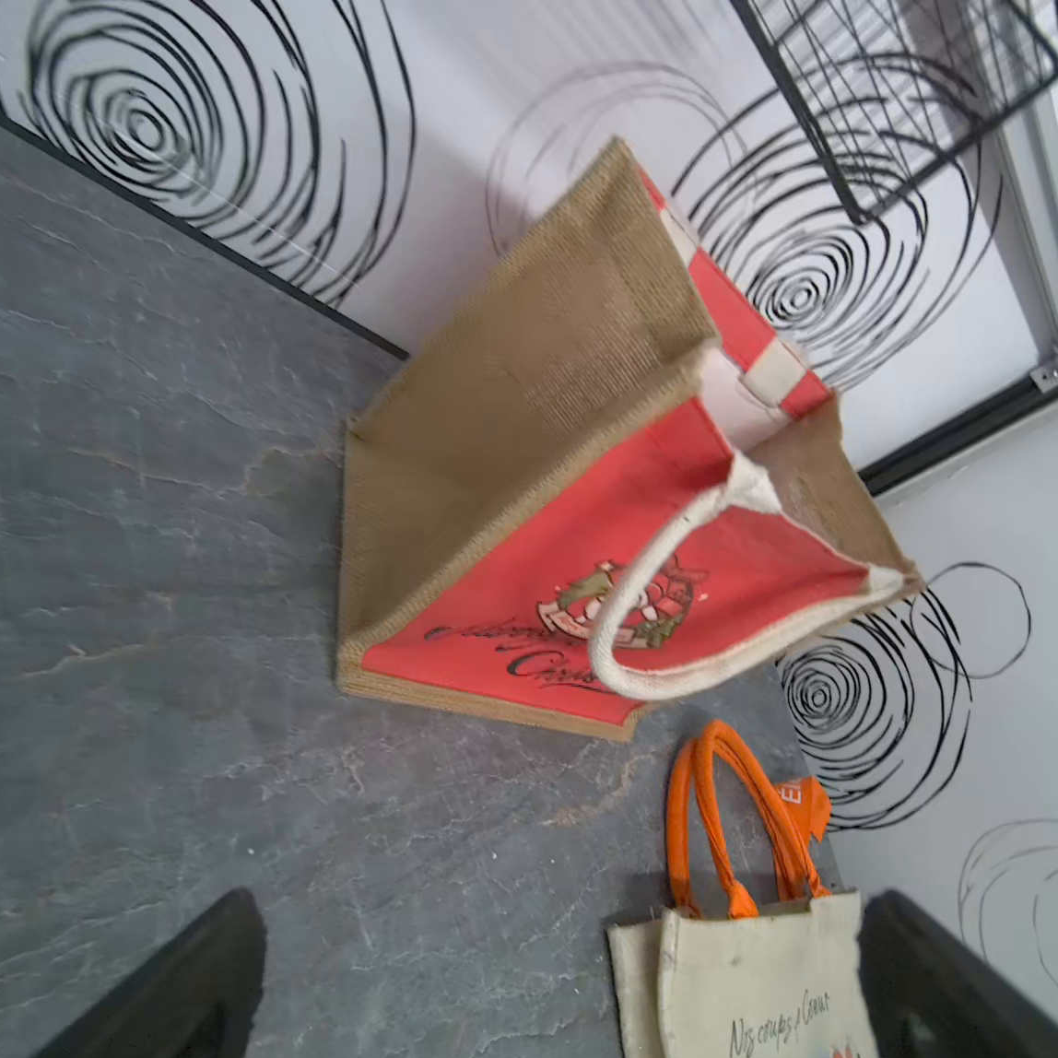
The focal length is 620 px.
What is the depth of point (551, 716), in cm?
43.8
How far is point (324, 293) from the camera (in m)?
0.482
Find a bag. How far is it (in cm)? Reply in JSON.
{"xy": [568, 532], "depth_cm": 28.4}
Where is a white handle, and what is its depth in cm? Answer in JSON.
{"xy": [746, 489], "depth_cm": 23.7}
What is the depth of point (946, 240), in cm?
53.8
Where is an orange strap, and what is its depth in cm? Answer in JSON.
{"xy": [795, 873], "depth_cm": 56.3}
